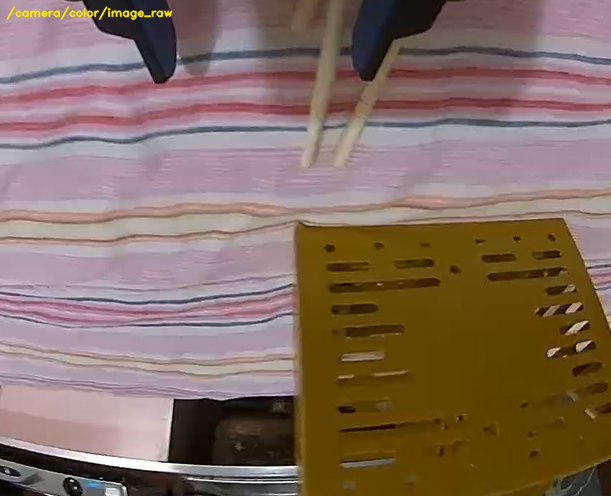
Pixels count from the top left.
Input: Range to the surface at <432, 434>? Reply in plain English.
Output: Somewhere near 6.0in.
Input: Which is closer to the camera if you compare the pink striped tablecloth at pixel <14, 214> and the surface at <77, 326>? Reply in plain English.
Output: That would be the pink striped tablecloth at pixel <14, 214>.
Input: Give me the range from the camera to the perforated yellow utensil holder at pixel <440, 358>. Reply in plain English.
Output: It's 6.8in away.
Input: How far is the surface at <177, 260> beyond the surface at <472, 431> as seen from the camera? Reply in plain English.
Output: About 2.5in further away.
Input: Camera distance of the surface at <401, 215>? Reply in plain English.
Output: Somewhere near 7.9in.
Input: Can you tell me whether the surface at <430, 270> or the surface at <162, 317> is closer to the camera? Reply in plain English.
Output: Going with the surface at <430, 270>.
